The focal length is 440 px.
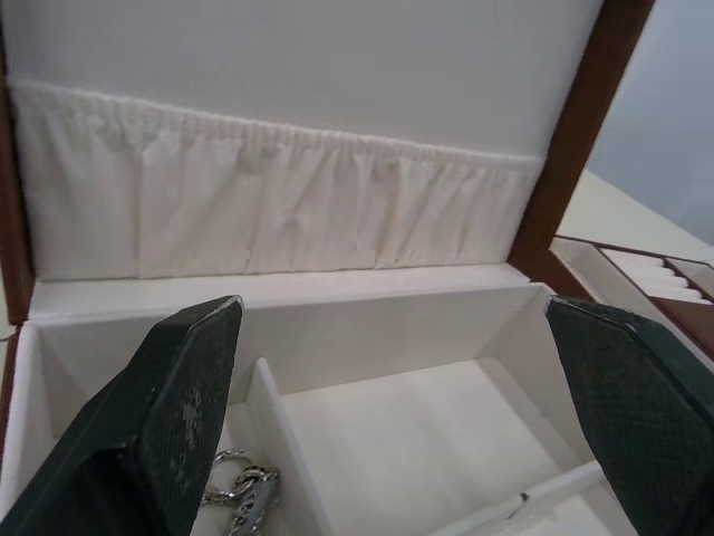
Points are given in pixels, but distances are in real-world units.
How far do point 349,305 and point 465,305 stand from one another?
0.062 metres

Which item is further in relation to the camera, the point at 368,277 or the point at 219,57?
the point at 368,277

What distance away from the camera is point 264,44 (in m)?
0.139

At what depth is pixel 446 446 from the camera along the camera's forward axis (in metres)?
0.193

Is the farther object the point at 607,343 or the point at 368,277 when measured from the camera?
the point at 368,277

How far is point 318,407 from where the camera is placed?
18.7 cm

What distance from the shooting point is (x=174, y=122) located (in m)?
0.135

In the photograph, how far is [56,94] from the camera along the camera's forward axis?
11.9 centimetres

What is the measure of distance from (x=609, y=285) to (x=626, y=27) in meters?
0.210

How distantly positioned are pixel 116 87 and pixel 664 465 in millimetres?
154

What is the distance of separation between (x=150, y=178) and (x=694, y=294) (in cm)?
40.7

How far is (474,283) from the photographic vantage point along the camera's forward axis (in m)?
0.215

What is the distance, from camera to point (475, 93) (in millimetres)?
182

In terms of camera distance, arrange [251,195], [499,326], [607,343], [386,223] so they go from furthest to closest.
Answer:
[499,326] → [386,223] → [251,195] → [607,343]

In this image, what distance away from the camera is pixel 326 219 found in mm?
175

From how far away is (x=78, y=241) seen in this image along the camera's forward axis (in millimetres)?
138

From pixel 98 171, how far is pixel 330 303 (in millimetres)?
86

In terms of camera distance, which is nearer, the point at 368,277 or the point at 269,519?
the point at 269,519

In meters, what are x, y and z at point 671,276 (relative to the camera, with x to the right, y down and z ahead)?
(0.270, 0.011, 0.375)

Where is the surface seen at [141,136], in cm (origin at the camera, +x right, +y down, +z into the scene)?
(-6.5, -3.9, 13.3)

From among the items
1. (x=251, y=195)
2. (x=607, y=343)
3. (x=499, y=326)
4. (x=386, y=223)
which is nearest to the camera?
(x=607, y=343)

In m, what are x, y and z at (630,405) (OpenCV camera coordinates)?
(0.045, 0.023, 0.072)

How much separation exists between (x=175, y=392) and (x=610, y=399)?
73 millimetres
